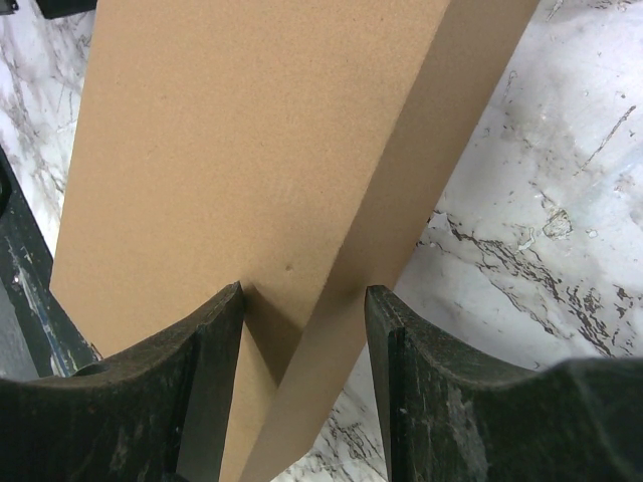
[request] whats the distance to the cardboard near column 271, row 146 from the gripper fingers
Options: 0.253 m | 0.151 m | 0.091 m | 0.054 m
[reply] 0.054 m
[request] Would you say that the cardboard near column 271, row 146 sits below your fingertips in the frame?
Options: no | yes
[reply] no
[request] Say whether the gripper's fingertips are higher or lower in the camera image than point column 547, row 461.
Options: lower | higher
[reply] higher
